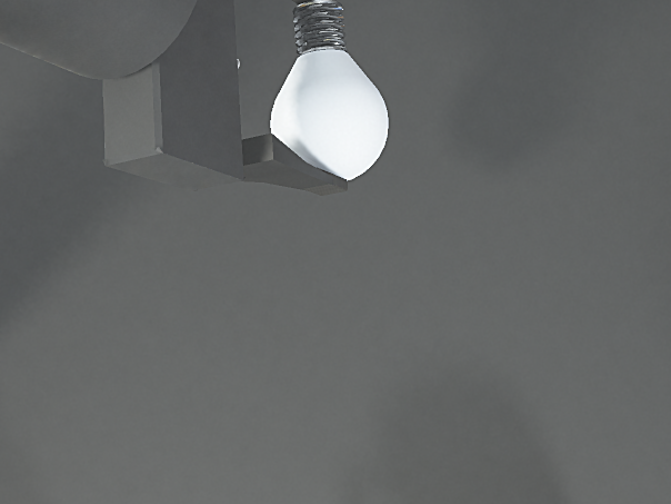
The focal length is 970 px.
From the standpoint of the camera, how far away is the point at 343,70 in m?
0.465

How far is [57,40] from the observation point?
30.2cm

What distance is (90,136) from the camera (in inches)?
27.65

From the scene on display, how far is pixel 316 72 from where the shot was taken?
1.520ft

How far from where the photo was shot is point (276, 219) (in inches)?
26.12

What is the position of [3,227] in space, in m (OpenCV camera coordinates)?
(-0.231, -0.017, 0.675)

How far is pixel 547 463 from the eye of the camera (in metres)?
0.582

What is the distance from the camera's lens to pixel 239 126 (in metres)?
0.379

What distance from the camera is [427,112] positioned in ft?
2.270

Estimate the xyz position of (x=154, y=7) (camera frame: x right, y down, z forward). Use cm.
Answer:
(-5.8, -7.8, 31.2)

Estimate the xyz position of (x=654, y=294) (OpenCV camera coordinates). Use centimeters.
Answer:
(20.3, 2.7, 62.3)

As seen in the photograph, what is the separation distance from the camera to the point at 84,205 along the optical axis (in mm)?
678
